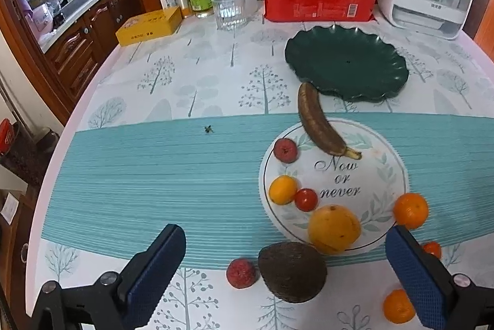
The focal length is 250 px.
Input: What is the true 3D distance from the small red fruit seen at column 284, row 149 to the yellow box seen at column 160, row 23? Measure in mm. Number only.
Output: 512
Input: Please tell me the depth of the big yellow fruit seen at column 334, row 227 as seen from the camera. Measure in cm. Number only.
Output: 23.1
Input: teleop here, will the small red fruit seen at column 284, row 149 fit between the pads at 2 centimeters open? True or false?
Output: false
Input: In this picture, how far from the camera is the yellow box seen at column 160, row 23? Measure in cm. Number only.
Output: 51.6
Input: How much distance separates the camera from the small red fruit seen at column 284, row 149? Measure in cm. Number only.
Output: 31.1
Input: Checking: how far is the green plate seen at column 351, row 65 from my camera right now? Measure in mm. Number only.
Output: 439
